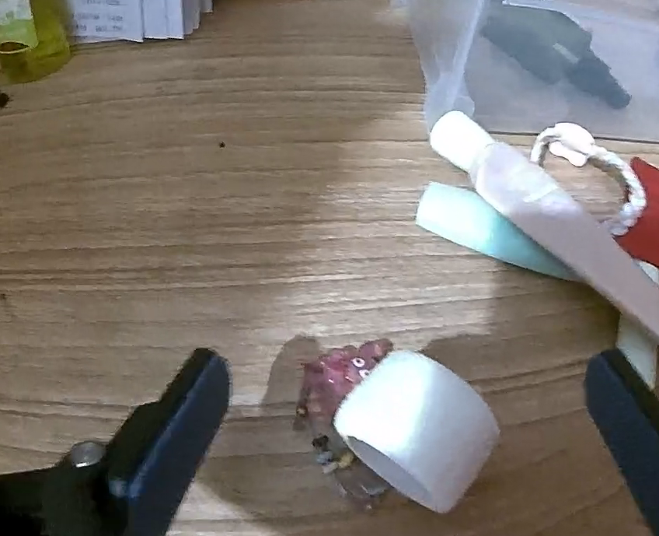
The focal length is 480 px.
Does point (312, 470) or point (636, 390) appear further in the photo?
point (312, 470)

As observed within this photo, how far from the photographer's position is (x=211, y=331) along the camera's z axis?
0.510 ft

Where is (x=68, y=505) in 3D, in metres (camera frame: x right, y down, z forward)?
(-0.043, 0.038, 0.062)

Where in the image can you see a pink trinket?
(339,383)

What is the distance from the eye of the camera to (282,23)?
10.37 inches

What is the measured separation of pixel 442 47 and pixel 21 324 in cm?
20.9

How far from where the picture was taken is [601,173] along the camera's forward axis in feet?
0.671

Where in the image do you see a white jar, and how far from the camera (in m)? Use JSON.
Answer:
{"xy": [417, 439], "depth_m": 0.101}

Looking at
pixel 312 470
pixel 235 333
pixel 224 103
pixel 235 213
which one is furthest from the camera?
pixel 224 103

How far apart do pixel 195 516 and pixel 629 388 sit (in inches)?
4.64

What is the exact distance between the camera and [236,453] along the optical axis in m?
0.134

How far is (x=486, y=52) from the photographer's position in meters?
0.168

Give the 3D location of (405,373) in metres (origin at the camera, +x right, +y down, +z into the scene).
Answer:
(0.017, 0.025, 0.110)

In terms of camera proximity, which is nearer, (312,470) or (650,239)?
(312,470)

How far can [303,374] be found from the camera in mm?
148

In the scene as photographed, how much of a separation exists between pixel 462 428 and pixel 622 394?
0.037 metres

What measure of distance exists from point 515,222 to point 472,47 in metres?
0.071

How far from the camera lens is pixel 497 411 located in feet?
0.463

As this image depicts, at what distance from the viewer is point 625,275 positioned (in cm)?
13.9
